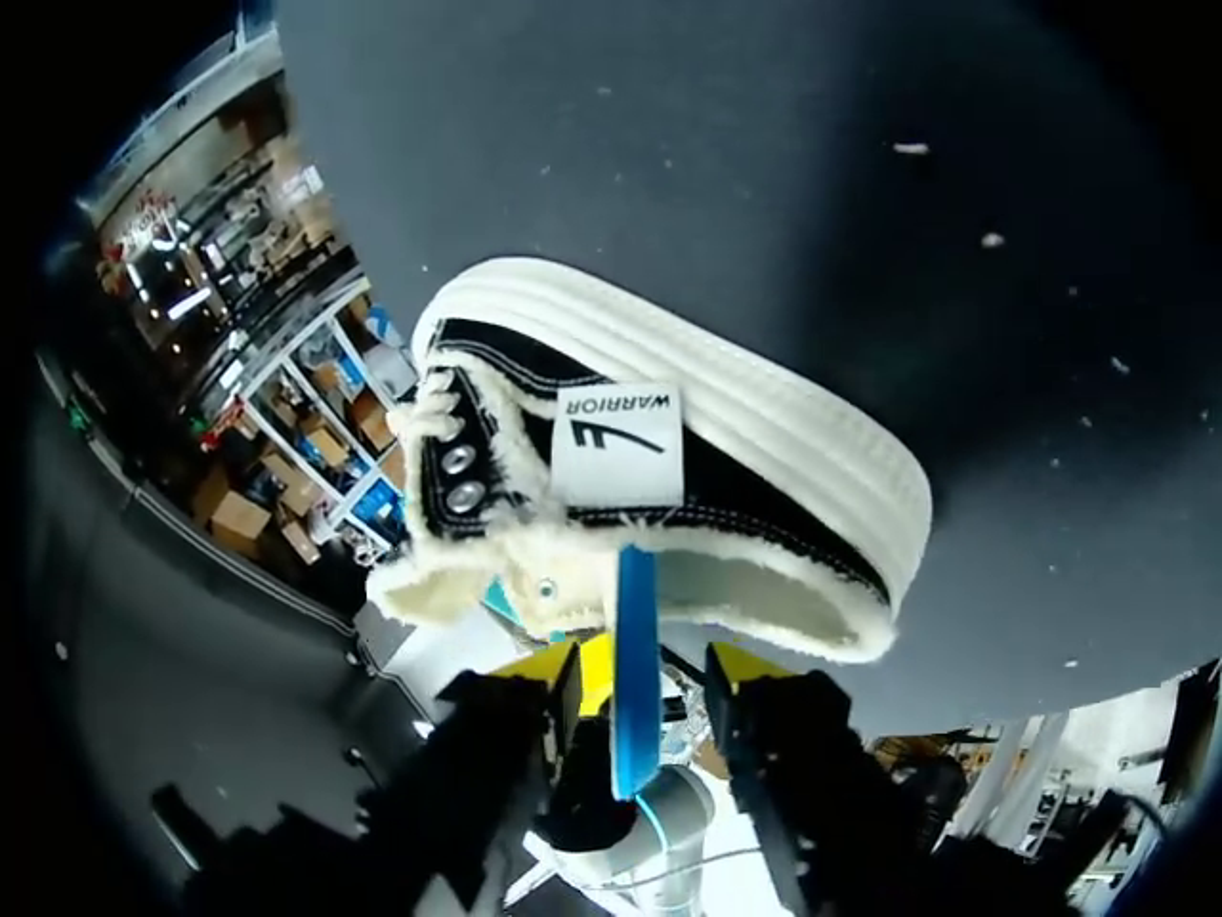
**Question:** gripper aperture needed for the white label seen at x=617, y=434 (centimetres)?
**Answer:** Around 3.4 centimetres

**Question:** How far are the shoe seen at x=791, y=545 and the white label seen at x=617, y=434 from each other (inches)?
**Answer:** Around 2.0 inches

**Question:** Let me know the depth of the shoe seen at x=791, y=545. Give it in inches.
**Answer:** Around 3.5 inches

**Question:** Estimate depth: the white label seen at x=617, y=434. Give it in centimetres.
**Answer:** Around 10.4 centimetres

